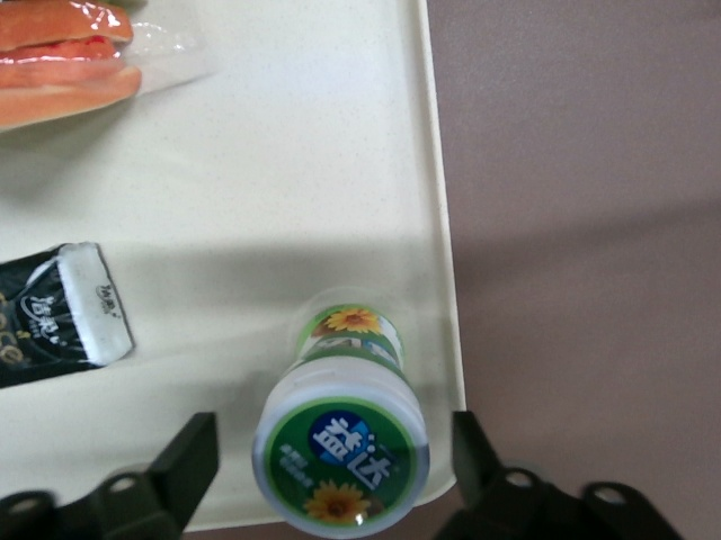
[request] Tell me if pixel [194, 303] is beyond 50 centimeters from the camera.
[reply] no
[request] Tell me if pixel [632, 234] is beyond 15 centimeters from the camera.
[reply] yes
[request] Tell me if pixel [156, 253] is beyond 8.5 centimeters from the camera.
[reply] yes
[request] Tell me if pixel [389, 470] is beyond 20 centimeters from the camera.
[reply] no
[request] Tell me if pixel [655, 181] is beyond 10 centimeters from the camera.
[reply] yes
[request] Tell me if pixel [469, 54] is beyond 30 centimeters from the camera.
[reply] no
